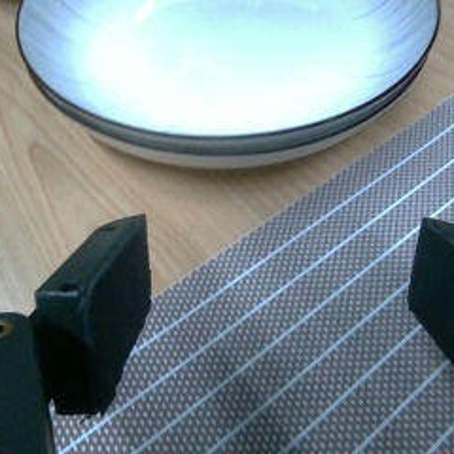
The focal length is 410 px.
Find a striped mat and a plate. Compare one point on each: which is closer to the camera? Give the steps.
Striped mat: pixel (331, 350), depth ≈ 13.2 cm
Plate: pixel (227, 70), depth ≈ 19.3 cm
Comparison: 13.2 < 19.3
Answer: striped mat
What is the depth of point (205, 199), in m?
0.166
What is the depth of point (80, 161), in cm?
17.9
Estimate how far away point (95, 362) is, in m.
0.070
